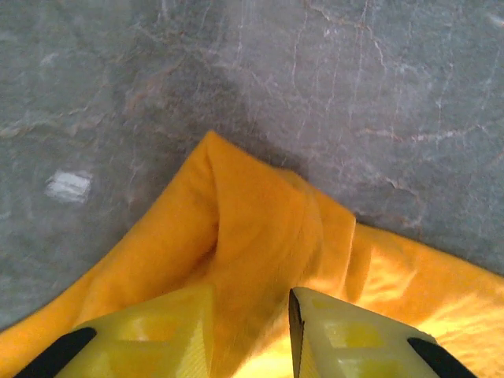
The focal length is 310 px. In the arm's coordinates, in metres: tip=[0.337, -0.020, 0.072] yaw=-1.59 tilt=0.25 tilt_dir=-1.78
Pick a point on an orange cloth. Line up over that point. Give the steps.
Orange cloth: pixel (237, 224)
Going straight down, the gripper lands at: (252, 304)
Error right in the image ≈ 0.000 m
Error up in the image ≈ 0.016 m
Image right, in the arm's axes = (cos(yaw), sin(yaw)) = (cos(-1.59), sin(-1.59)) = (-0.019, -1.000)
Image up, in the arm's axes = (-sin(yaw), cos(yaw)) = (1.000, -0.019)
Move = error right × image right + error up × image up = 0.000 × (-0.019, -1.000) + 0.016 × (1.000, -0.019) = (0.016, 0.000) m
Target = tip + move = (0.337, -0.020) + (0.016, 0.000) = (0.353, -0.020) m
Length of the move = √(0.016² + 0.000²) = 0.016 m
Lined up to begin with (within 0.02 m)? 0.016 < 0.02, so yes
